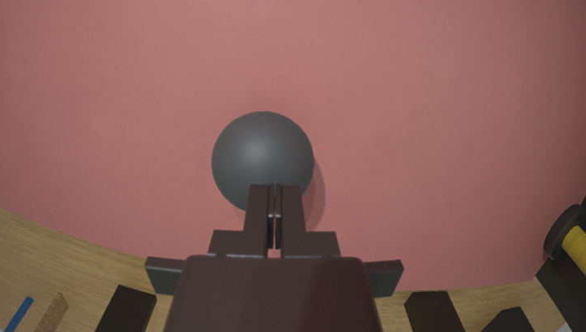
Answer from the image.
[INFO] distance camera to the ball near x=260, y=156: 14.8 cm
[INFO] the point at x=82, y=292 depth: 140.5 cm
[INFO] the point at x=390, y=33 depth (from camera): 17.5 cm
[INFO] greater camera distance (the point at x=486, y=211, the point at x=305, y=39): the point at x=486, y=211
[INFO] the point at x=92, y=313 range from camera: 152.8 cm
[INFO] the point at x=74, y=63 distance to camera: 17.3 cm
